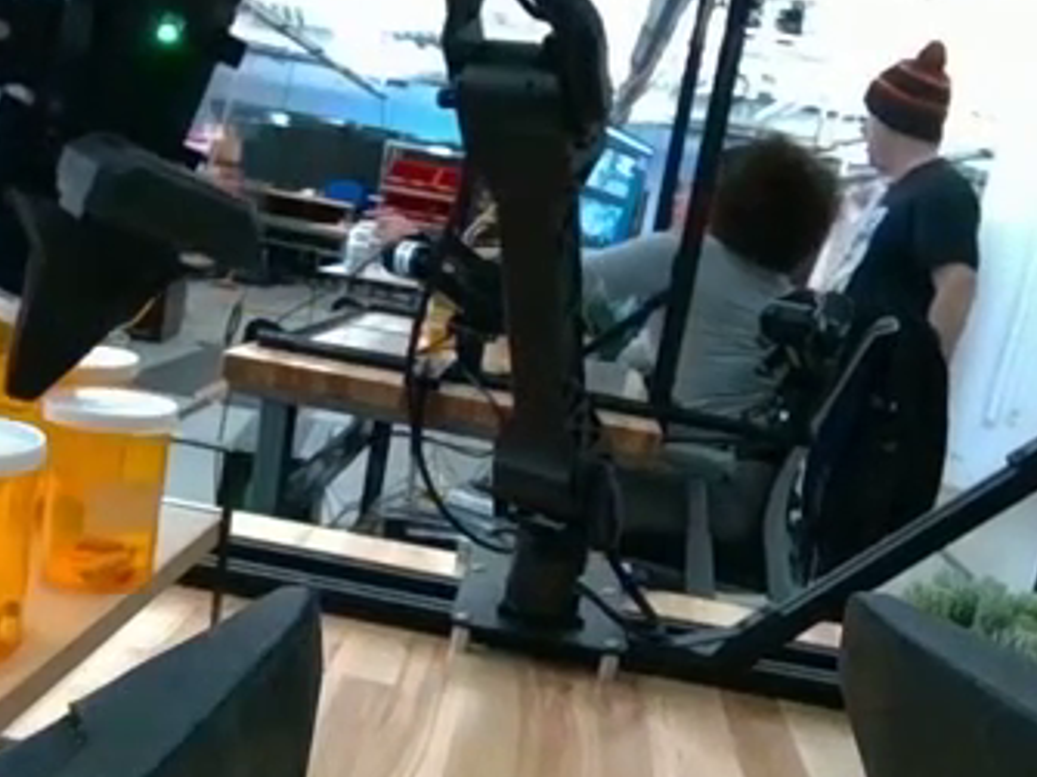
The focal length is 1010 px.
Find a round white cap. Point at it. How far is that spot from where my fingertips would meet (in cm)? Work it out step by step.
Where the fingertips would meet: pixel (604, 641), depth: about 11.0 cm
Round white cap: pixel (94, 410), depth: about 33.4 cm
Forward = object depth - fingertip depth = 33.4 - 11.0 = 22.4 cm
Right of the fingertips: about -15.0 cm
Down from the fingertips: about -3.8 cm
Total distance = sqrt(forward^2 + right^2 + down^2) = sqrt(22.4^2 + (-15.0)^2 + (-3.8)^2) = 27.2 cm
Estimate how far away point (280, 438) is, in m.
1.844
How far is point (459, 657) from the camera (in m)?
0.674
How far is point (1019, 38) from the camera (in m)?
4.140
